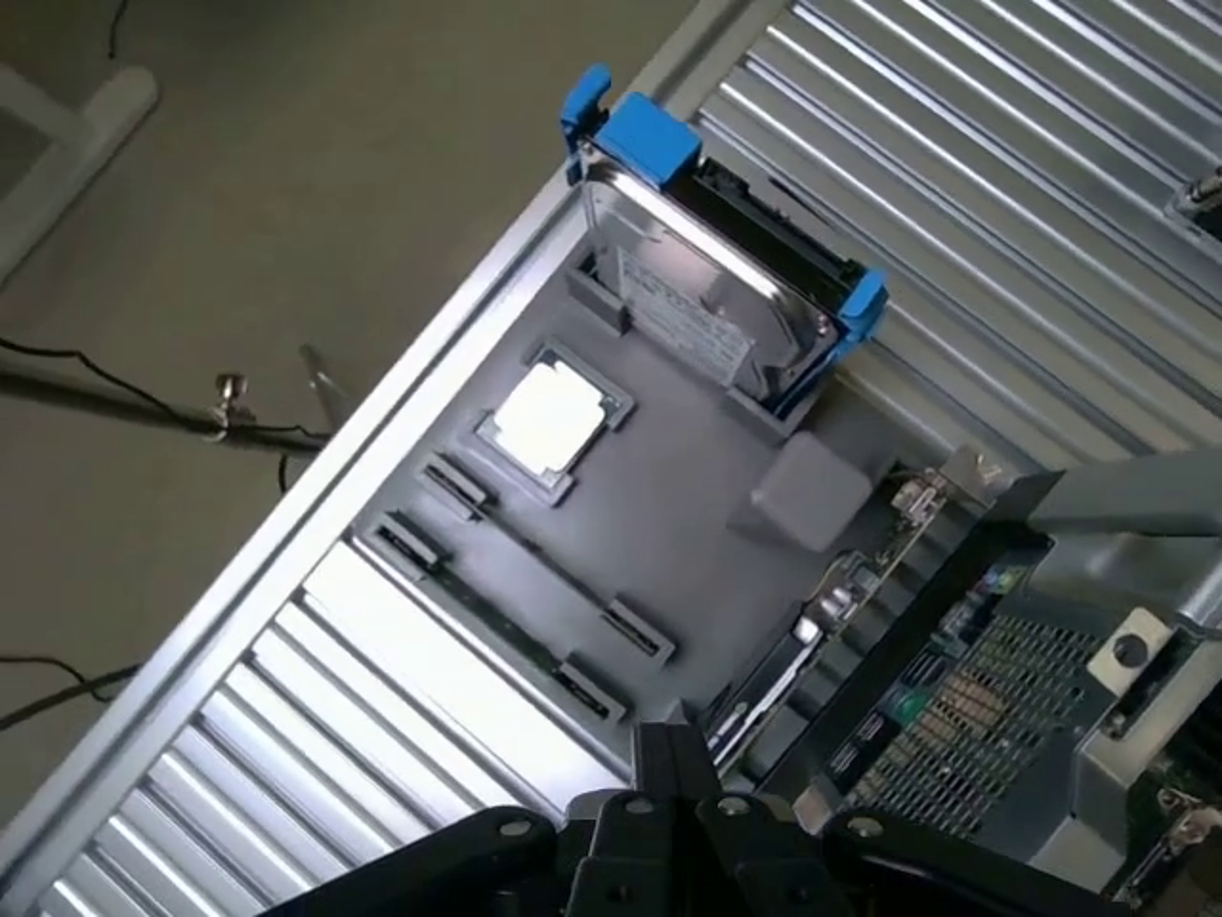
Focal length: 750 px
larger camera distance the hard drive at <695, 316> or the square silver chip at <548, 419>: the square silver chip
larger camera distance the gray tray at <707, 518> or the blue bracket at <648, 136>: the gray tray
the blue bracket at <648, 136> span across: 2 cm
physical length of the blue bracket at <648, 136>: 3 cm
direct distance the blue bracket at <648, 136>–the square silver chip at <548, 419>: 16 cm
